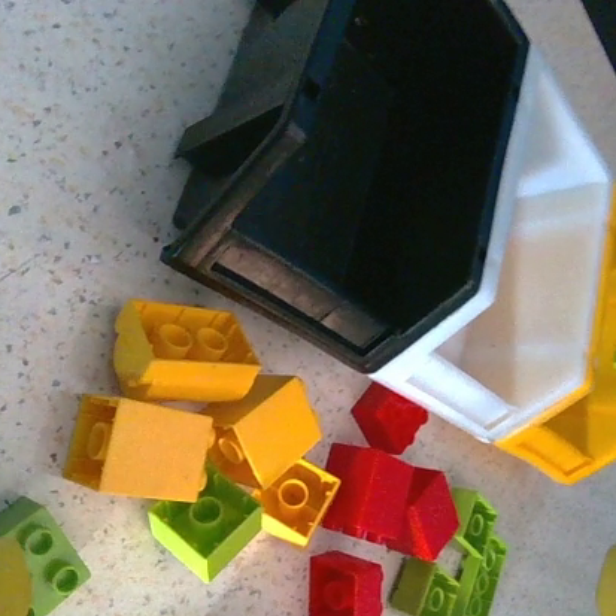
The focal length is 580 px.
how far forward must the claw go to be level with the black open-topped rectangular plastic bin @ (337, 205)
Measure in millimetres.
238 mm
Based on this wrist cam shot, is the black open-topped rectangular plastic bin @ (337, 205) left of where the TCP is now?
no
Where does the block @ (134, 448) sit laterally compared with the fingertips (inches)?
2.3 in left
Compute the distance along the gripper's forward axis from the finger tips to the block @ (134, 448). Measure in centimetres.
9.1 cm
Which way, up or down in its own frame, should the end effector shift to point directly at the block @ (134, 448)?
down
